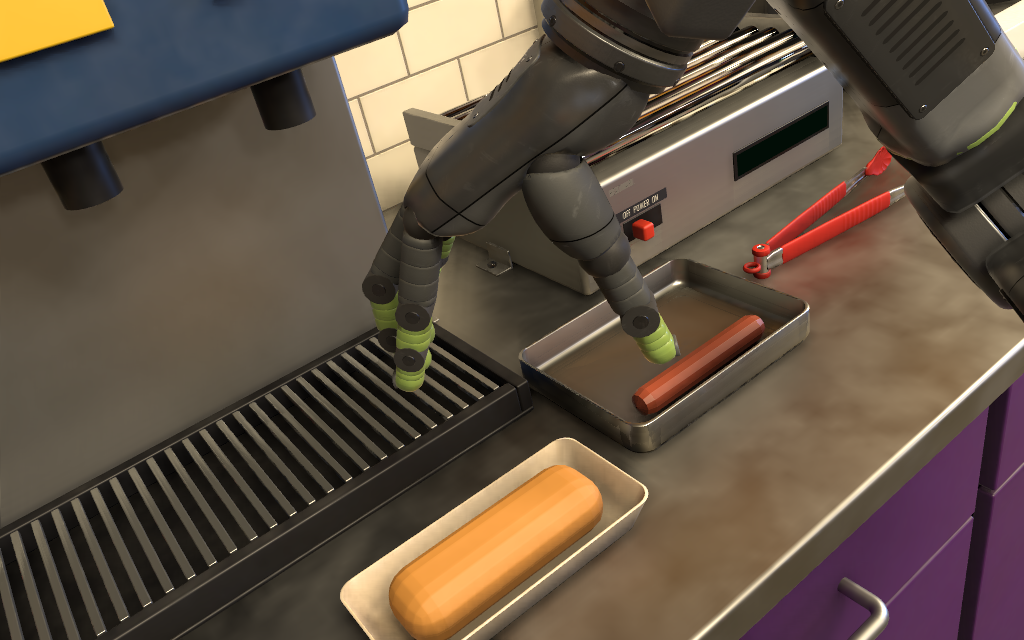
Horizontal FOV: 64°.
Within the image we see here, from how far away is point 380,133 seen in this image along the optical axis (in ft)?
3.397

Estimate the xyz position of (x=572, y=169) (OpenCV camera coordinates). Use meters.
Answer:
(0.023, -0.057, 0.314)

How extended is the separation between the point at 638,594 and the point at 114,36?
16.90 inches

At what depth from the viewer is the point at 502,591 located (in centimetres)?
49.5

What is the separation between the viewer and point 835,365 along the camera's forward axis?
0.641 metres

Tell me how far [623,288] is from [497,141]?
0.082 meters

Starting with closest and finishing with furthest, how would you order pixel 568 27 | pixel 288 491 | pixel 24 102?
pixel 568 27, pixel 24 102, pixel 288 491

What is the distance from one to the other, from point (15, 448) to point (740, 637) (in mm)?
529

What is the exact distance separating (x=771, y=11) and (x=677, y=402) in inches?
30.41

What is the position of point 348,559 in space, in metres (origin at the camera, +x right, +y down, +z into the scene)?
(-0.113, 0.165, 0.570)

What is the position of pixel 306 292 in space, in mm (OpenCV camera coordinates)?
(-178, -24, 718)

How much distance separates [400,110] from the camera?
1042mm

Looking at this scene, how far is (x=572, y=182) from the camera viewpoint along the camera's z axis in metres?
0.313

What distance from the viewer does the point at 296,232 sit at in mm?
694

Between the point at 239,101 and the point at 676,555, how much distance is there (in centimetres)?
45.6

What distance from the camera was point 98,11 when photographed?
420 mm

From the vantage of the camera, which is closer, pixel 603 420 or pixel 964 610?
pixel 603 420

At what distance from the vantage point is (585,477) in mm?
538

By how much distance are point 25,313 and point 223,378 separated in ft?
0.521

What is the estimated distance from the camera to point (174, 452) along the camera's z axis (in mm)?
680

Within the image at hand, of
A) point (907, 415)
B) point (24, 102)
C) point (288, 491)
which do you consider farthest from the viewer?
point (288, 491)

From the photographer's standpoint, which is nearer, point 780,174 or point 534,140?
point 534,140

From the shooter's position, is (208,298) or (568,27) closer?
(568,27)
